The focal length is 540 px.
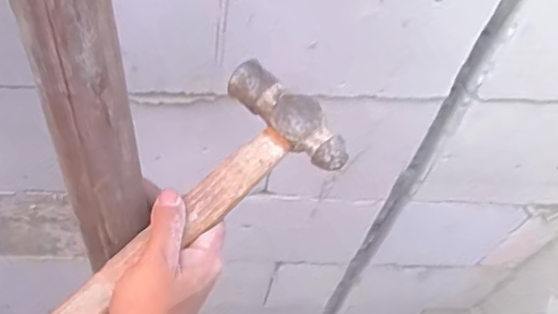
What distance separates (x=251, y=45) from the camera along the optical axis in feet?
1.734

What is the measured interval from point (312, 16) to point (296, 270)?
0.528m

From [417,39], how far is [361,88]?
7.2 centimetres

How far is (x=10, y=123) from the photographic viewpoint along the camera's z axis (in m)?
0.580

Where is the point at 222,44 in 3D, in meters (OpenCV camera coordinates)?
(-0.056, -0.105, 0.524)

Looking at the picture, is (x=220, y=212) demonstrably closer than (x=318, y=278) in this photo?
Yes

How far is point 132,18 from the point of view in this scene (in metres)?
0.496

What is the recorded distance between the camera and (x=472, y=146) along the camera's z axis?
69.0 cm

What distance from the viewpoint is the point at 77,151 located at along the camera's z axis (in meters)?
0.327

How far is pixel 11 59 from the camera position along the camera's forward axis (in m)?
0.517

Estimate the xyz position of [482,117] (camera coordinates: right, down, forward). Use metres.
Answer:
(0.217, -0.040, 0.644)

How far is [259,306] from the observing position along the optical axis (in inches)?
41.68

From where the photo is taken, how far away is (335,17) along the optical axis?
1.691 ft

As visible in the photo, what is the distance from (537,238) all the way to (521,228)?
0.038 meters

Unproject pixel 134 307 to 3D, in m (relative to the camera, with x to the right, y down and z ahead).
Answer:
(-0.097, 0.100, 0.340)

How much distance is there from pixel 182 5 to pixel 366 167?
0.329 m

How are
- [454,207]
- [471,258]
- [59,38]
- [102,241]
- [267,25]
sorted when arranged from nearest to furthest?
[59,38] → [102,241] → [267,25] → [454,207] → [471,258]

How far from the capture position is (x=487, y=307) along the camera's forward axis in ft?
3.610

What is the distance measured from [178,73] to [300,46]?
0.398 feet

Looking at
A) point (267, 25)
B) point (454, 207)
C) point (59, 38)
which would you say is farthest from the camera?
point (454, 207)

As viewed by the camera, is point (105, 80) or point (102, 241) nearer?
point (105, 80)

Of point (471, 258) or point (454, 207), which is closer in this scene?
point (454, 207)

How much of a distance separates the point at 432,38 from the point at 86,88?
35.7 cm
